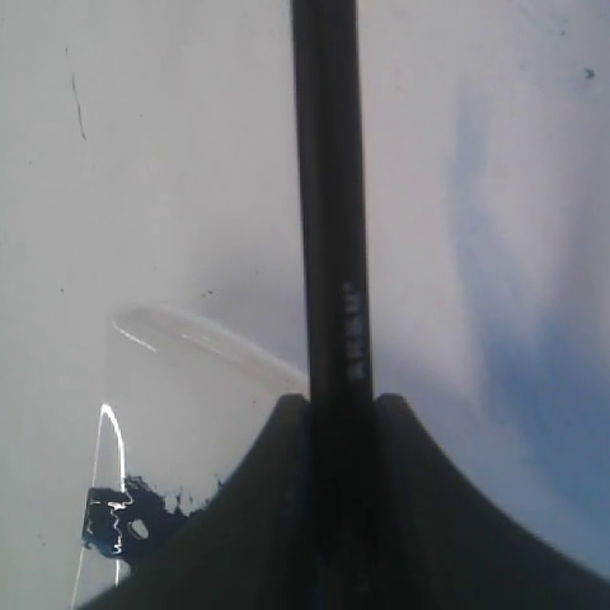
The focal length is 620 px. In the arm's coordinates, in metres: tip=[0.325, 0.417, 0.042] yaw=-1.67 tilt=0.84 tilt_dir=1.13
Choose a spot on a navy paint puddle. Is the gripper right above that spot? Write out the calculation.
Navy paint puddle: pixel (130, 524)
Spot straight below the gripper: (431, 419)
Offset right in the image ≈ -0.138 m
Offset up in the image ≈ -0.076 m
Image right, in the arm's axes = (cos(yaw), sin(yaw)) = (cos(-1.67), sin(-1.67)) = (-0.099, -0.995)
Image up, in the arm's axes = (-sin(yaw), cos(yaw)) = (0.995, -0.099)
Move = offset right × image right + offset up × image up = -0.138 × (-0.099, -0.995) + (-0.076) × (0.995, -0.099) = (-0.062, 0.145) m
New position = tip + move = (0.325, 0.417) + (-0.062, 0.145) = (0.263, 0.562) m
Distance to move = √((-0.062)² + 0.145²) = 0.158 m
Lined up (within 0.02 m)? 0.158 ≥ 0.02, so no
